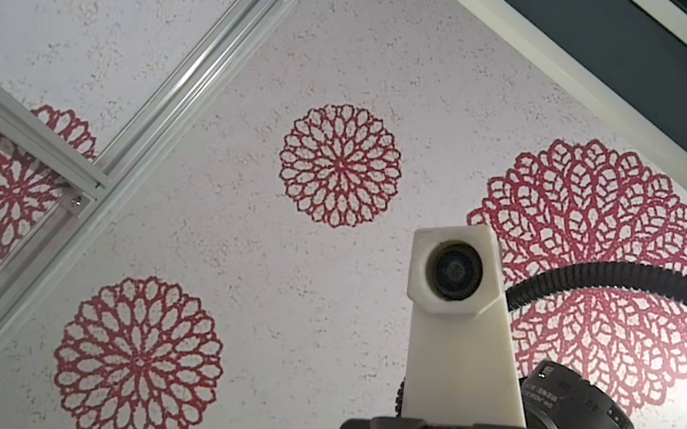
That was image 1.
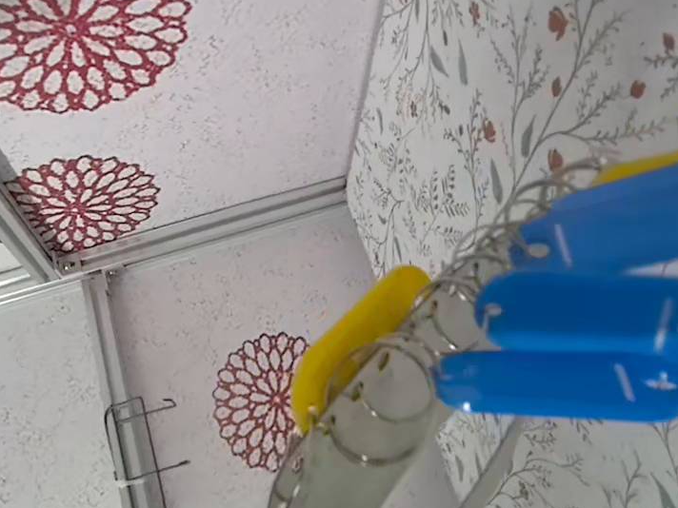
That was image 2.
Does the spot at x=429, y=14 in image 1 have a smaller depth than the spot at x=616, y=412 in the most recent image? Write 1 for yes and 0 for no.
0
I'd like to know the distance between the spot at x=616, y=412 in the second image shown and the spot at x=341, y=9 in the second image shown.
0.565 metres
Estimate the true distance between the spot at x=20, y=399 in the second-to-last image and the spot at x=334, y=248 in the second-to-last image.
0.432 metres
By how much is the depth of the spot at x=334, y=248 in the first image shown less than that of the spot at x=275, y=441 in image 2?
0.131 metres
